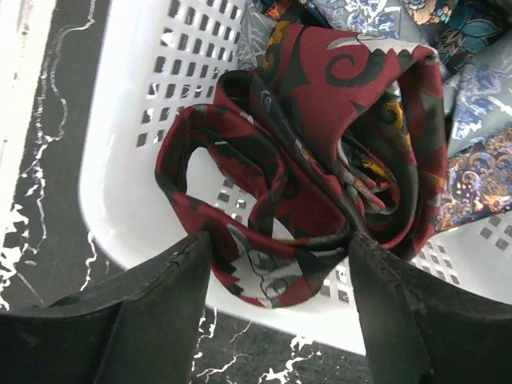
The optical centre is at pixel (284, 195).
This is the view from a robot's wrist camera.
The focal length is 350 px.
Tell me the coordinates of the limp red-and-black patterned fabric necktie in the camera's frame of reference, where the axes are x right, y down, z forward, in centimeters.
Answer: (1.3, -2.4, 13.2)
